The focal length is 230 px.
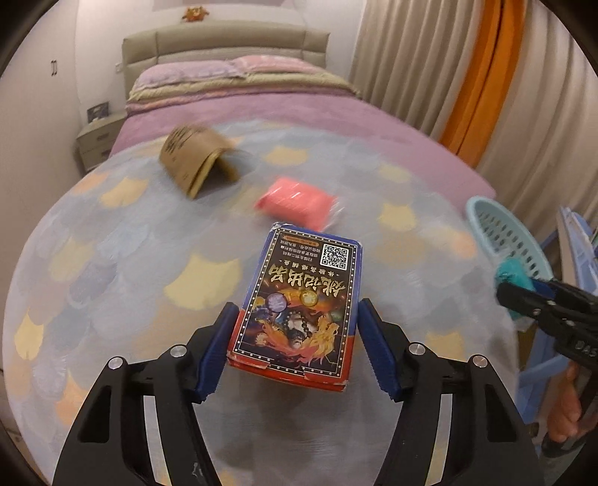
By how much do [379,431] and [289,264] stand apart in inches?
4.72

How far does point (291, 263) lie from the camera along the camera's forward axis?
0.409 feet

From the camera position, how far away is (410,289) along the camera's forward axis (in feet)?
0.577

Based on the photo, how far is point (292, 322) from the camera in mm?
105

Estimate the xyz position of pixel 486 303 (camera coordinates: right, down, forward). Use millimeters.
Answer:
(193, 58, 176)

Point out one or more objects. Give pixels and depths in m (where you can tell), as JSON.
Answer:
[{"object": "pink packet", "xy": [294, 201], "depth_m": 0.186}, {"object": "printed card box", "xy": [299, 299], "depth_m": 0.112}, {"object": "teal packet", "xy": [509, 277]}, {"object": "pale blue perforated basket", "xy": [481, 210], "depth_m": 0.369}]

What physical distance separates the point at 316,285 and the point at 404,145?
1.077 m

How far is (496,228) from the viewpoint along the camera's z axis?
382mm

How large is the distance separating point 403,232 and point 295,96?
1.457 meters

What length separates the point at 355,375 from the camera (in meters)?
0.127

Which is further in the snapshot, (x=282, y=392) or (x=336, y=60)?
(x=336, y=60)

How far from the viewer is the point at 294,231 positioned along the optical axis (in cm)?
13.8

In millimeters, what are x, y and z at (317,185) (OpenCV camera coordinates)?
(20, -68, 242)

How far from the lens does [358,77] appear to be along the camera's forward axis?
2039 mm

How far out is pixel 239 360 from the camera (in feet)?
0.301

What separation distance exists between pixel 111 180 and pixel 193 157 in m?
0.135

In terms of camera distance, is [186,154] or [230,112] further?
[230,112]

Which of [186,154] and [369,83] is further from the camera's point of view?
[369,83]
